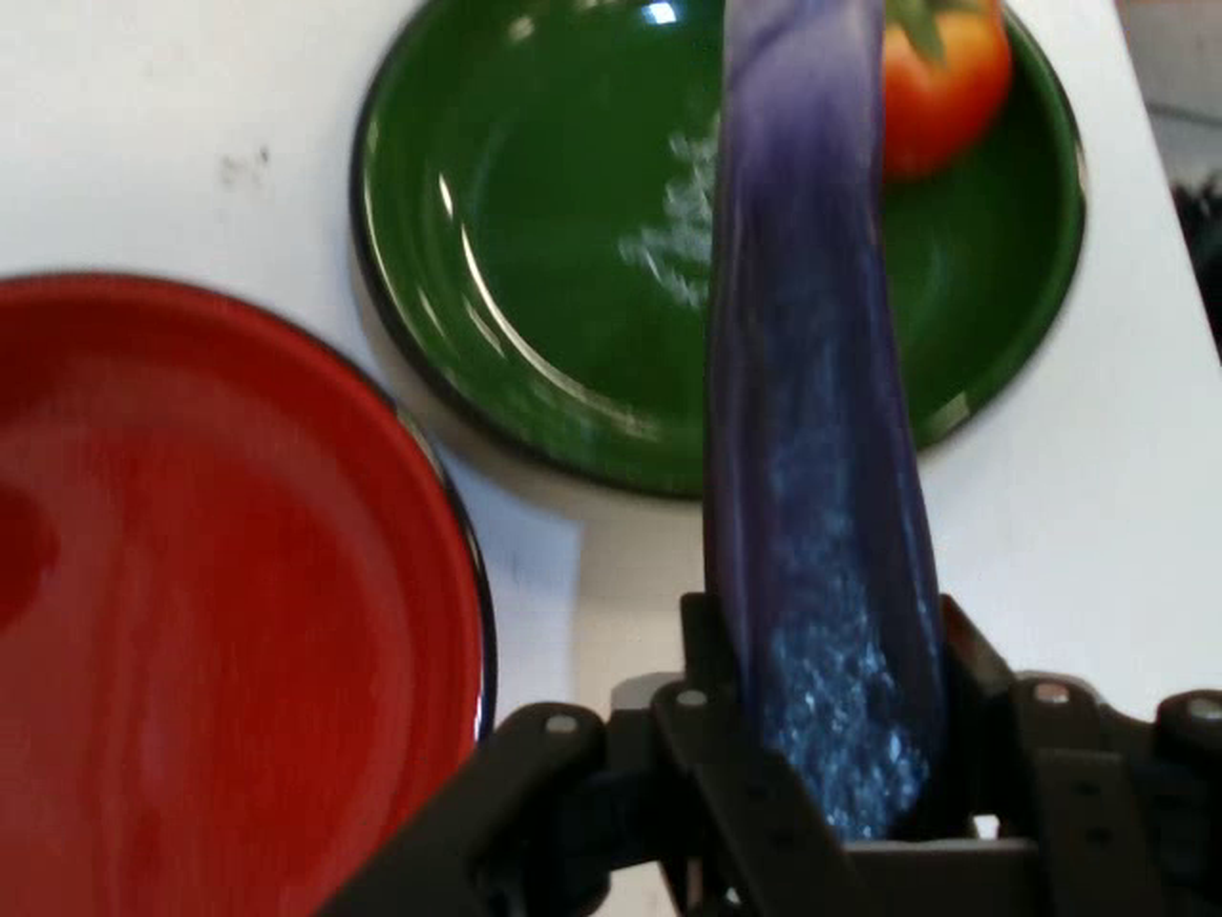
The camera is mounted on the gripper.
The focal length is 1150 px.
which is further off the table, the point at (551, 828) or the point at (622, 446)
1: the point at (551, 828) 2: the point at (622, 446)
1: the point at (551, 828)
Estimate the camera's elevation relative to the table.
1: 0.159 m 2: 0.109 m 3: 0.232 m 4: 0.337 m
4: 0.337 m
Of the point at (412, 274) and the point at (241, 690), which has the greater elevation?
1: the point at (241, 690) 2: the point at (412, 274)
2: the point at (412, 274)
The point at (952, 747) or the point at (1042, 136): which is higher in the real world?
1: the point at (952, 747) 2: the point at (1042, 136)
1: the point at (952, 747)
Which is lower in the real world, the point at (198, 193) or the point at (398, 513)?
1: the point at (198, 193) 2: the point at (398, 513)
1: the point at (198, 193)
